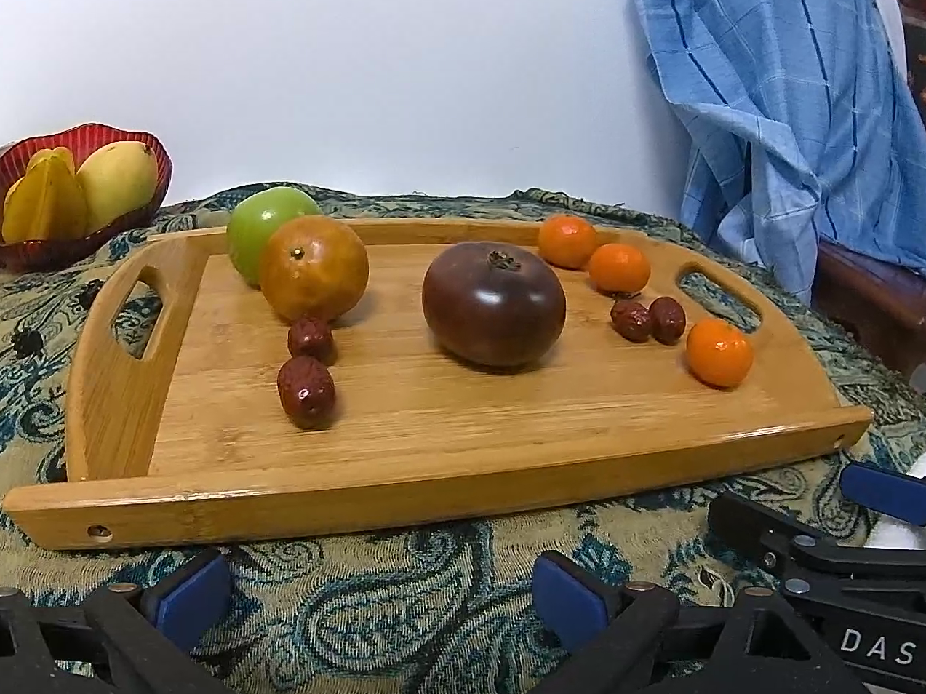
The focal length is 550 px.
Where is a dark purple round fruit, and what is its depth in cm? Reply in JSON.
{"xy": [494, 300], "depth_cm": 21.8}
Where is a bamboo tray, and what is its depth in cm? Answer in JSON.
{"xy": [182, 447], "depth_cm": 19.3}
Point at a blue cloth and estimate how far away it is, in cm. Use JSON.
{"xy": [785, 86], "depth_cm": 47.1}
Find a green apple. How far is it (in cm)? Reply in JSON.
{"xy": [260, 214], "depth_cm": 27.6}
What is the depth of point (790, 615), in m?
0.075
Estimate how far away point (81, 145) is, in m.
0.491
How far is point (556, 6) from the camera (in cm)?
56.5
